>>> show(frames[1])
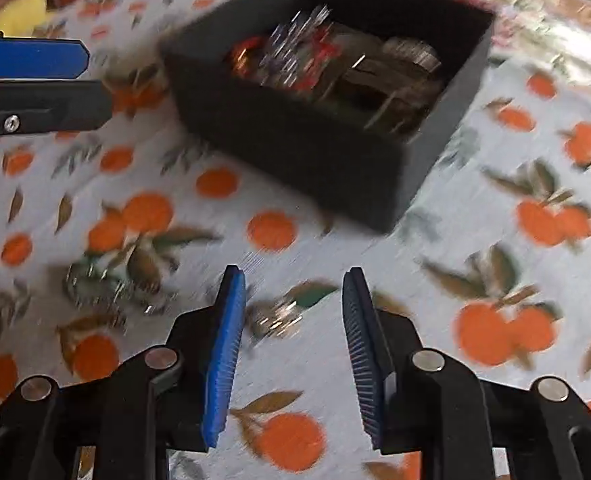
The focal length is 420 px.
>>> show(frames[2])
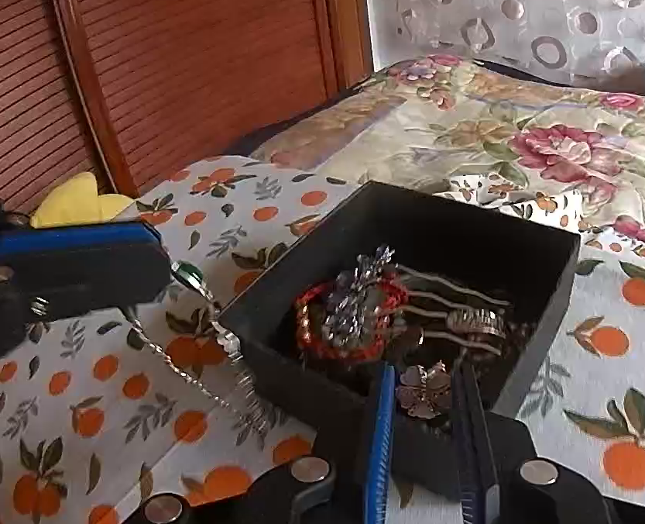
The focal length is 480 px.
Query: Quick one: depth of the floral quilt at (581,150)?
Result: 0.901 m
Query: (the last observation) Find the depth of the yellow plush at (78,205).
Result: 0.633 m
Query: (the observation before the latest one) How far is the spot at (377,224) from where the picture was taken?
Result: 0.169 m
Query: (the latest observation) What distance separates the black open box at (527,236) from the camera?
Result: 0.219 m
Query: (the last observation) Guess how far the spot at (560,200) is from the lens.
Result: 0.660 m
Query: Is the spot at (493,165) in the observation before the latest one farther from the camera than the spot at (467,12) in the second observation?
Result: no
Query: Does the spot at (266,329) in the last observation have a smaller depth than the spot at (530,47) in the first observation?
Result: yes
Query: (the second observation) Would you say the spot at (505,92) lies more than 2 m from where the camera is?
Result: no
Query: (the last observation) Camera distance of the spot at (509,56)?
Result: 1.833 m
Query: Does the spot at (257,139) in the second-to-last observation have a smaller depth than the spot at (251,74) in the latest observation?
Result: yes
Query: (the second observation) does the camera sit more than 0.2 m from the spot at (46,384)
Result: yes
